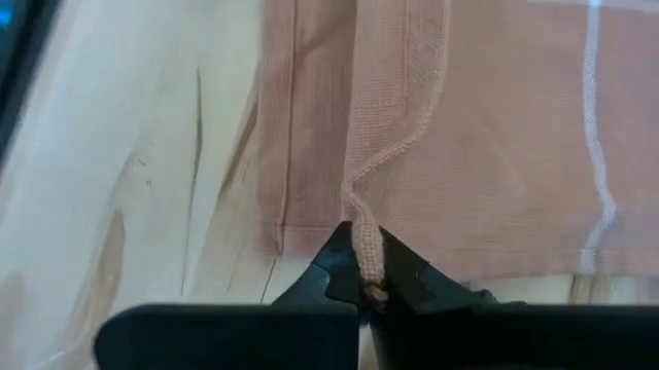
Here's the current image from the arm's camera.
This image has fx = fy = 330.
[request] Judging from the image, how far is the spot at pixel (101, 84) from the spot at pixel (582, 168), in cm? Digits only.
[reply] 24.0
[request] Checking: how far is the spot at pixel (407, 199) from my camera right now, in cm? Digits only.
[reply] 15.4
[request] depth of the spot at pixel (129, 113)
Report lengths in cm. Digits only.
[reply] 15.8
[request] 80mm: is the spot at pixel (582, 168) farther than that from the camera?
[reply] Yep
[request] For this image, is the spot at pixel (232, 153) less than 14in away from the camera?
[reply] Yep
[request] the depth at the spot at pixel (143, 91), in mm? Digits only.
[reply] 159
